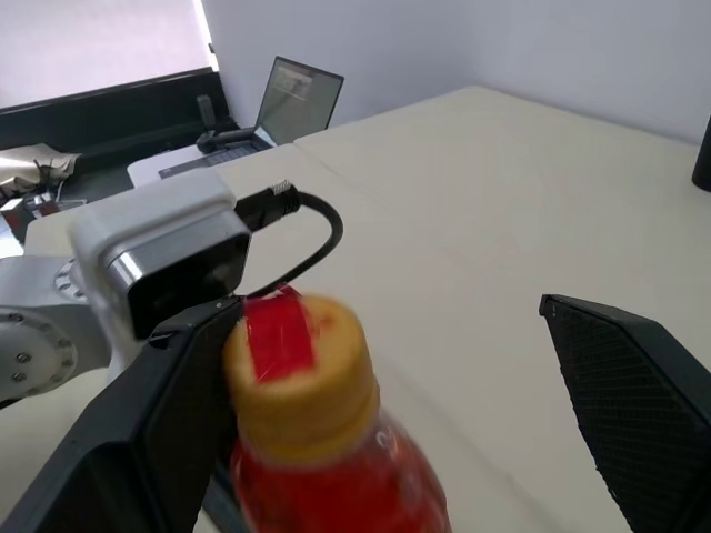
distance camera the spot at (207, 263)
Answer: Somewhere near 13 centimeters.
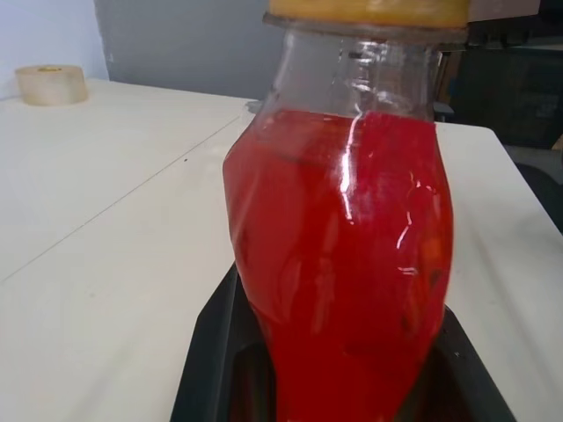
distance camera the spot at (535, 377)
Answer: Somewhere near 19 centimeters.
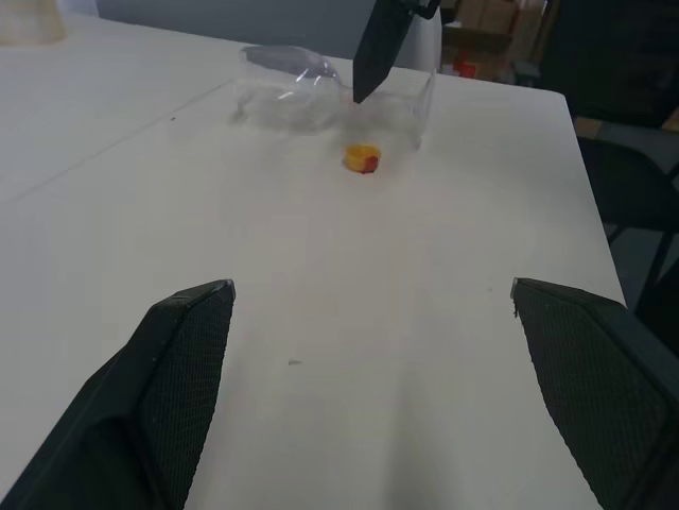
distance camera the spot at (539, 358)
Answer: Somewhere near 9 centimeters.
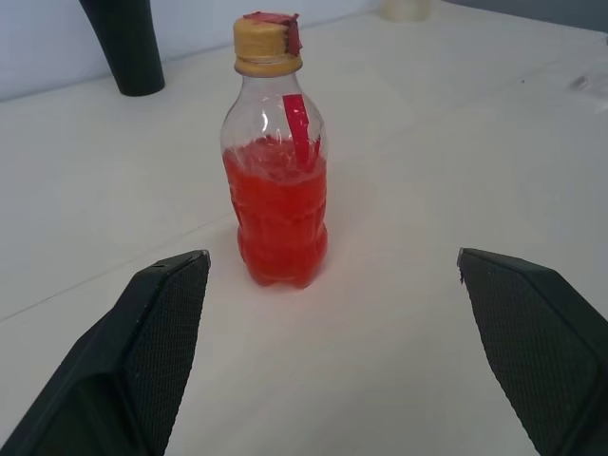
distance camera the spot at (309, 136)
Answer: Somewhere near 19 centimeters.
